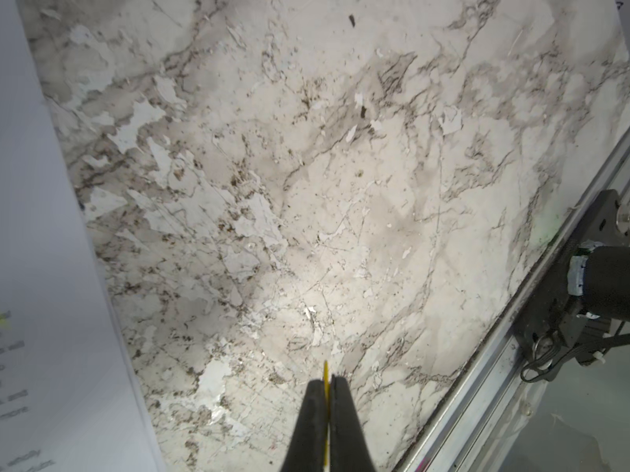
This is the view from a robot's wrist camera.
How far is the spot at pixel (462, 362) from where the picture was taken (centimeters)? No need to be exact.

I'd say 22 cm.

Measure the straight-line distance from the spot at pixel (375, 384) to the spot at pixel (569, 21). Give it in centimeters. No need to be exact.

Just about 38 cm.

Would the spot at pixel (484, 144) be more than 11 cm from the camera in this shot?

yes

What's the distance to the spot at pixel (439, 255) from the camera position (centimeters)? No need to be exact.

The camera is 21 cm from the spot at pixel (439, 255).

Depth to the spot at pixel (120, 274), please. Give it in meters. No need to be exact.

0.13 m or so.

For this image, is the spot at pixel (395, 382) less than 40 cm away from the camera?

yes

